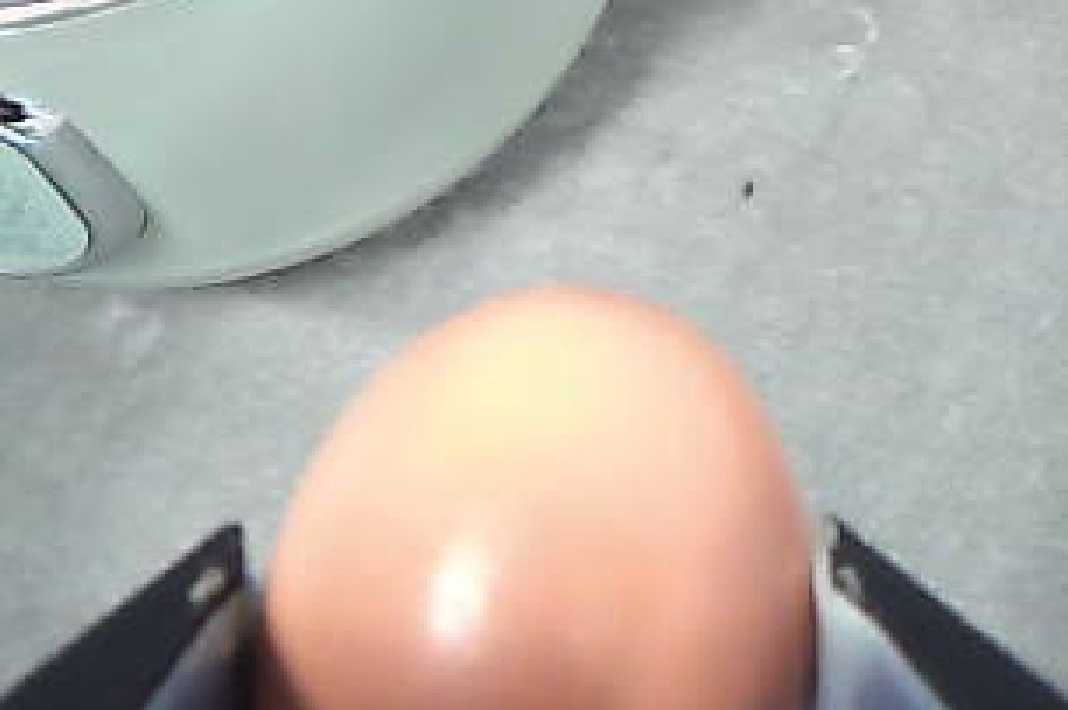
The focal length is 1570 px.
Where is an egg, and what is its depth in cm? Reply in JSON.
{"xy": [537, 617], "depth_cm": 10.5}
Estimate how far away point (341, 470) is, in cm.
11.8
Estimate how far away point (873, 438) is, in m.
0.37
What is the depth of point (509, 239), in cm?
40.8
